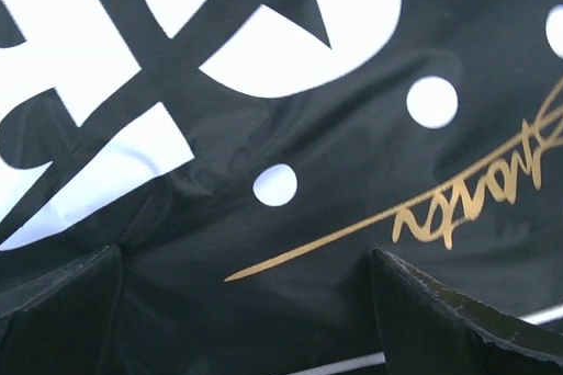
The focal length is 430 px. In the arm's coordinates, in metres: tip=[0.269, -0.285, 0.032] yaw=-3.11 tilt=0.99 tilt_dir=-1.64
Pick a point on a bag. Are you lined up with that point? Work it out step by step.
Bag: at (251, 105)
Going straight down, the gripper lands at: (243, 262)
Gap right in the image ≈ 0.002 m
Gap up in the image ≈ 0.054 m
Image right, in the arm's axes = (cos(yaw), sin(yaw)) = (cos(-3.11), sin(-3.11)) = (-1.000, -0.032)
Image up, in the arm's axes = (-sin(yaw), cos(yaw)) = (0.032, -1.000)
Move = gap right · image right + gap up · image up = 0.002 · (-1.000, -0.032) + 0.054 · (0.032, -1.000) = (0.000, -0.054) m
Target = tip + move = (0.269, -0.285) + (0.000, -0.054) = (0.269, -0.339) m
Length of the move = √(0.000² + (-0.054)²) = 0.054 m
Lined up (within 0.02 m)? 0.054 ≥ 0.02, so no
